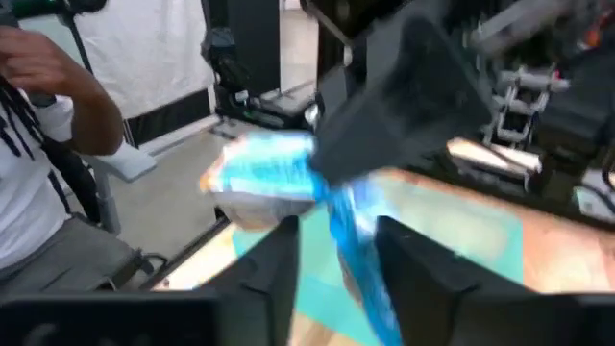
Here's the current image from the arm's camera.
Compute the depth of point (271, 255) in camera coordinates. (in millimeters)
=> The camera is 74 millimeters from point (271, 255).
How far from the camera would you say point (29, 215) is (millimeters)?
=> 645 millimeters, roughly.
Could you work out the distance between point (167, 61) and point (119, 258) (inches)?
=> Somewhere around 70.9 inches.
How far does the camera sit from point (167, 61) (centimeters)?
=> Close to 212.3 centimeters.
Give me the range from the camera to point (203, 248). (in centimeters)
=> The camera is 37.3 centimeters from point (203, 248).
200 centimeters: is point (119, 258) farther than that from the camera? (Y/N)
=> N
